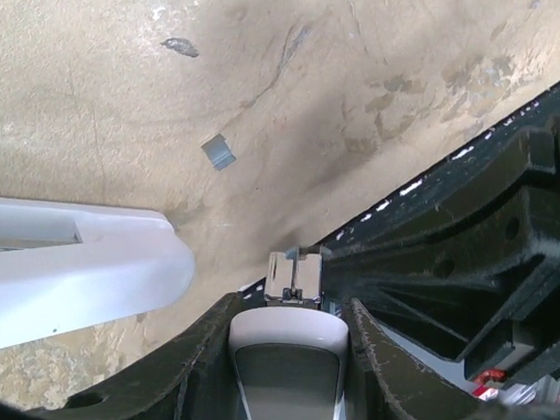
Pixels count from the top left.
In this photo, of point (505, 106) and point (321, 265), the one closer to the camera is point (321, 265).
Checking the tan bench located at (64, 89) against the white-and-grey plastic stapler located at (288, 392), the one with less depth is the white-and-grey plastic stapler.
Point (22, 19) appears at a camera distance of 0.161 m.
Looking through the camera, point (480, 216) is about 0.165 m away.
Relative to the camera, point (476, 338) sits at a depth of 0.181 m.
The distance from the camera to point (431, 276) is 0.168 m.
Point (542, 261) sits 0.131 m from the camera.
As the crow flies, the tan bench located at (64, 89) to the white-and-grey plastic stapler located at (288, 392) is 0.133 m.
